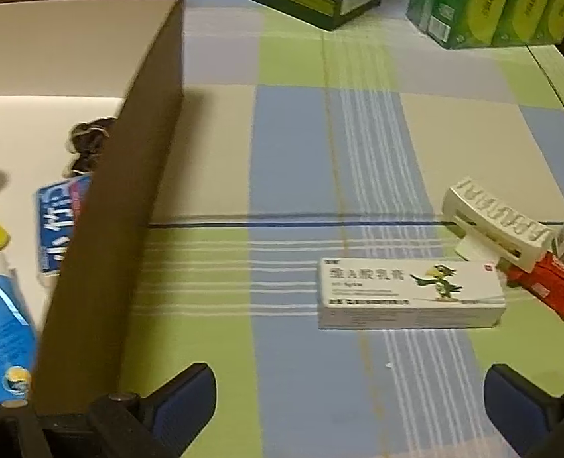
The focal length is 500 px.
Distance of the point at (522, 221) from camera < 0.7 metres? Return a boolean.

True

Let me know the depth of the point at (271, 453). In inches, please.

~10.2 inches

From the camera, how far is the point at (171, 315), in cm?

~31.3 centimetres

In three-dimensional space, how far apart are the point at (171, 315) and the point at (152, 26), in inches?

~9.4 inches

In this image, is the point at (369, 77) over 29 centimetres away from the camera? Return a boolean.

True

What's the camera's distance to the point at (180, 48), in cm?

~39.2 centimetres

